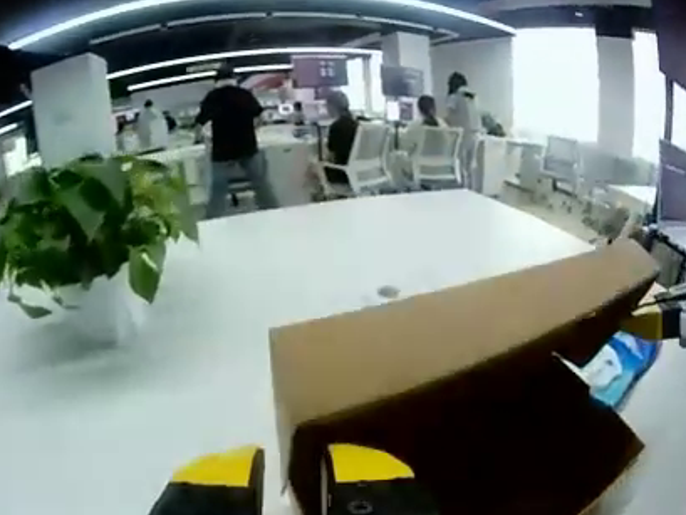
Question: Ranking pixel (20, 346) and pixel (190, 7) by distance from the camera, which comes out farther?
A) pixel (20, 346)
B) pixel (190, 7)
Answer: B

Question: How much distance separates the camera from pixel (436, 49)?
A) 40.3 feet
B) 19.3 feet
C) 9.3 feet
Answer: B

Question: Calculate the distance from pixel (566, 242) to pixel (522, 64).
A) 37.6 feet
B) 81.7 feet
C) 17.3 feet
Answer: C

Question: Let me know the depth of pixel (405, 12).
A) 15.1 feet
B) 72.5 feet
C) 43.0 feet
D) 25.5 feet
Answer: A

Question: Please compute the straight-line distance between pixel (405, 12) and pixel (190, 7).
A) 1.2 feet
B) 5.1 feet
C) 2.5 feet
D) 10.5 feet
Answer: D

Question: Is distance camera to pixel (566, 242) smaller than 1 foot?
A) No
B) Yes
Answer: A

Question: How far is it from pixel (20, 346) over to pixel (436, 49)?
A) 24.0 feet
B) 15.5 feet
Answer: A

